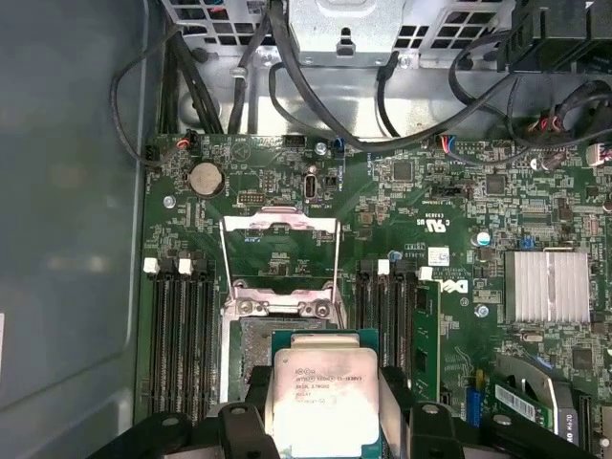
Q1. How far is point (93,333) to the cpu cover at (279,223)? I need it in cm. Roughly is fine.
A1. approx. 12 centimeters

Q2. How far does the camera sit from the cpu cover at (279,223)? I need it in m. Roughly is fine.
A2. approx. 0.23 meters

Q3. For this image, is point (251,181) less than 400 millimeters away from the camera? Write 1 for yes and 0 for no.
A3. 1

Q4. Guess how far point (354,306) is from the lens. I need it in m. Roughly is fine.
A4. approx. 0.23 meters

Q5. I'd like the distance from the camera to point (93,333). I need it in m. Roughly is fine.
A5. approx. 0.19 meters

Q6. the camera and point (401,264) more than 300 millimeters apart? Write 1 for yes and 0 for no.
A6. 0

